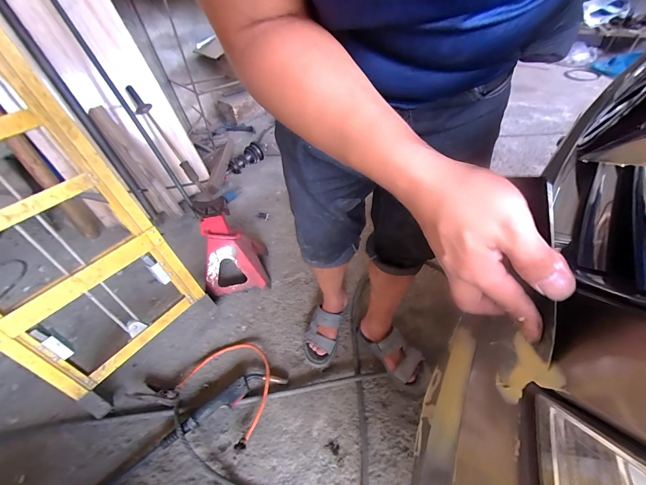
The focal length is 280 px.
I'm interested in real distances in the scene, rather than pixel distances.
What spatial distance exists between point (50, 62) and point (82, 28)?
0.670 ft

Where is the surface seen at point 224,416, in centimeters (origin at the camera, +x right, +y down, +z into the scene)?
(-27.8, 49.0, 80.1)

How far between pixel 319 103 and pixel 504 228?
0.526 feet

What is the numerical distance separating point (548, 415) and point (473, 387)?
0.189 ft

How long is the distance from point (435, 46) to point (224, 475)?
947 millimetres

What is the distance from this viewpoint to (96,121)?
1.231 meters

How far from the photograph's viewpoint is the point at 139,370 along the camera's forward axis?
2.974 feet

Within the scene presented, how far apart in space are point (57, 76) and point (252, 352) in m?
1.324

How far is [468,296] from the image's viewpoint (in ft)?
0.766

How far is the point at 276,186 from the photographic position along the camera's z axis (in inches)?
66.09

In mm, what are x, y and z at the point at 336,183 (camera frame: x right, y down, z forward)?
(23, -101, 486)

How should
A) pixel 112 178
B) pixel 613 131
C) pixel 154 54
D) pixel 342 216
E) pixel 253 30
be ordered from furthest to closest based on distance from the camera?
pixel 154 54, pixel 112 178, pixel 342 216, pixel 613 131, pixel 253 30

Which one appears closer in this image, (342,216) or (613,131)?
(613,131)

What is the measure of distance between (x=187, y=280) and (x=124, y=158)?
795 mm

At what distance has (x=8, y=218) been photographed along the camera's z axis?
57.5 centimetres

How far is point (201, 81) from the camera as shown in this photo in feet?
6.056

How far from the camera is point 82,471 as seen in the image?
74.6cm

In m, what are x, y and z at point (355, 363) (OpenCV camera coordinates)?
(0.096, 0.365, 0.854)

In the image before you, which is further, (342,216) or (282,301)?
(282,301)

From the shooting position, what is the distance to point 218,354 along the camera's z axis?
2.990ft

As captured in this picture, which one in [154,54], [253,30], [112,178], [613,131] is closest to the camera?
[253,30]

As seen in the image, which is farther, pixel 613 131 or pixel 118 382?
pixel 118 382

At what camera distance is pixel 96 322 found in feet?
3.580
